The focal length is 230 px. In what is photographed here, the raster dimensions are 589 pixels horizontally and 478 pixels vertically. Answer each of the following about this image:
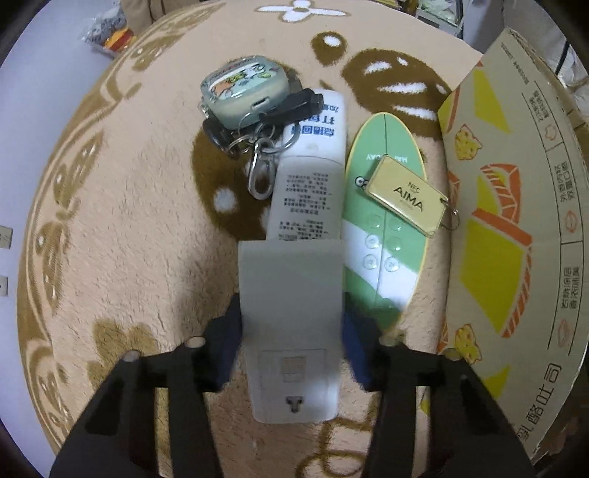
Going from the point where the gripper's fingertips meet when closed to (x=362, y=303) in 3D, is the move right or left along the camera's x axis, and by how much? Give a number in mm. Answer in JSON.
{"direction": "right", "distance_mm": 40}

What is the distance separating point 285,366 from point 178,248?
3.71 inches

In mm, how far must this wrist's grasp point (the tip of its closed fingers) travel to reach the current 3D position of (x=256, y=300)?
35

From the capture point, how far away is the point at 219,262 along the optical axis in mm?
131

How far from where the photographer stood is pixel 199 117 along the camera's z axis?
5.62 inches

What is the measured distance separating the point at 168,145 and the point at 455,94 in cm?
22.1

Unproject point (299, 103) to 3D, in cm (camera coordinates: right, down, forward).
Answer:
(0.5, -8.3, 11.8)

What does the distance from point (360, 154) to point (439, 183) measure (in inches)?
2.51

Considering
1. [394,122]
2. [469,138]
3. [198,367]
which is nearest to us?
[198,367]

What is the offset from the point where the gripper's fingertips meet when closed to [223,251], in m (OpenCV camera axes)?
(-0.041, -0.029, 0.001)

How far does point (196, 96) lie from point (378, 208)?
0.532 ft

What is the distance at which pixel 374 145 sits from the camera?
5.33 inches

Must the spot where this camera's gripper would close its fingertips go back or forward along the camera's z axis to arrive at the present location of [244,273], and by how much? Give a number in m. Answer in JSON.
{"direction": "back", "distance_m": 0.029}

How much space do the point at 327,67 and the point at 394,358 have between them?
0.677 feet

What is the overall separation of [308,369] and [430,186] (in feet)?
0.407

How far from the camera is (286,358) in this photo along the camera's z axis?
10.0 cm

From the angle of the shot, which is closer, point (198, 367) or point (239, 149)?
point (198, 367)

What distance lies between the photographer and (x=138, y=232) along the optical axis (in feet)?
0.434

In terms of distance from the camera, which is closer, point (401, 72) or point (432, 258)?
point (432, 258)

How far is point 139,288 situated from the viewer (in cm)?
12.7

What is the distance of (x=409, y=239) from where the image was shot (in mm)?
120

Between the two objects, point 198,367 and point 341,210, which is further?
point 341,210

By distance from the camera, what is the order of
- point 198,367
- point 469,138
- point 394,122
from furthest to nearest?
point 394,122 → point 469,138 → point 198,367

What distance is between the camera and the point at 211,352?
0.074 m

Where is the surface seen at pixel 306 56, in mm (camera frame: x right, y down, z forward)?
(13, -163, 152)

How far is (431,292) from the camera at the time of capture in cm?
12.5

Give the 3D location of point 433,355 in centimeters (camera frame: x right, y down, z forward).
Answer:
(5.5, 4.5, 6.8)
